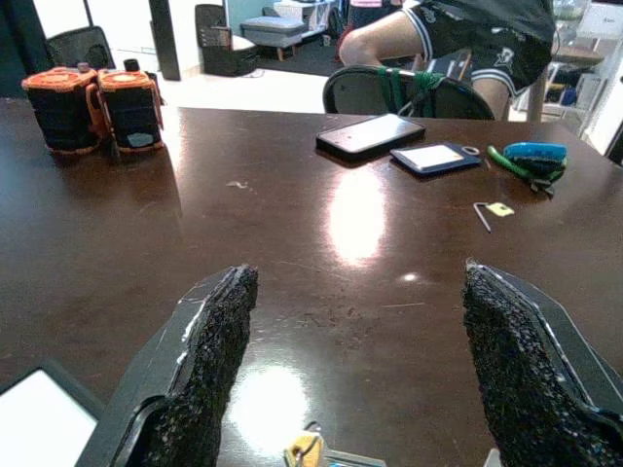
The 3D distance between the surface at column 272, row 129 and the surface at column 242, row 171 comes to 14.9 centimetres.
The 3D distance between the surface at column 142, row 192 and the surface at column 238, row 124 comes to 23.7 centimetres.
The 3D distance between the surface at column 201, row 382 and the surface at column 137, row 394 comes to 1.1 centimetres.
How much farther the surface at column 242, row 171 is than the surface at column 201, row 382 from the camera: 41.8 centimetres.
